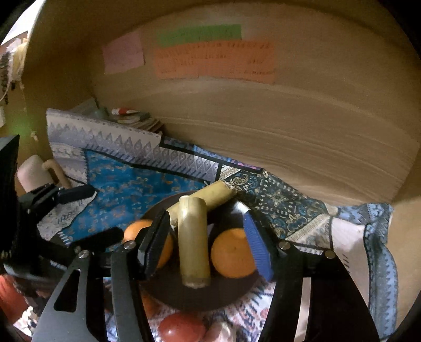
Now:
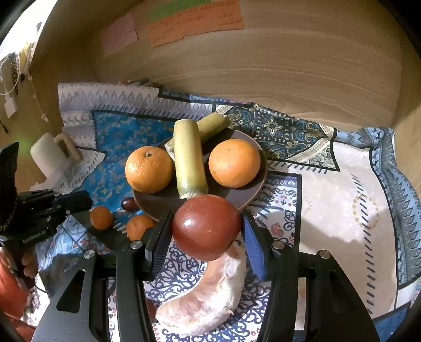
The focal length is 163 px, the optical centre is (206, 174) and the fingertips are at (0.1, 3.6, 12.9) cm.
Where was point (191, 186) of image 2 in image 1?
[196, 277]
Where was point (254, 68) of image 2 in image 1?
[274, 133]
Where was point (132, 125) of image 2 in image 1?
[128, 173]
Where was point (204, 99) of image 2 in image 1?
[211, 155]
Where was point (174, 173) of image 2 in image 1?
[176, 251]
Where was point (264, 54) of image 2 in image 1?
[288, 119]
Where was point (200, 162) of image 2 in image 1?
[206, 253]
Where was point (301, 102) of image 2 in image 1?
[312, 174]
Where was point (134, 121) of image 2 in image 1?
[130, 170]
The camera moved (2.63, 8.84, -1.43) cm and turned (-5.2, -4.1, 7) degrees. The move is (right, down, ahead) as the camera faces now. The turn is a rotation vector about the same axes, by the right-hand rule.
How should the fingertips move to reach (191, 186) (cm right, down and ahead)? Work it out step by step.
Same point in image 1: (196, 277)
Lens distortion: too large to triangulate
Depth ≈ 18.0 cm
Right of the camera = (x - centre x) · depth / focal length = (191 - 206) · 18.0 / 163 = -1.7 cm
Down from the camera = (y - centre y) · depth / focal length = (186 - 174) · 18.0 / 163 = 1.3 cm
Offset = (right, down, depth) - fingertips = (-1.7, 1.3, 18.0) - (0.1, 3.6, 12.9) = (-1.8, -2.3, 5.1) cm
Would closing now pinch that exact spot? no
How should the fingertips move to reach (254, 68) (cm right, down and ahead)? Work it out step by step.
Same point in image 1: (274, 133)
Lens distortion: too large to triangulate
Depth ≈ 23.4 cm
Right of the camera ≈ 8.6 cm
Down from the camera ≈ -18.6 cm
Offset = (right, down, depth) - fingertips = (8.6, -18.6, 23.4) - (0.1, 3.6, 12.9) = (8.5, -22.2, 10.5) cm
Would closing now pinch that exact spot? no
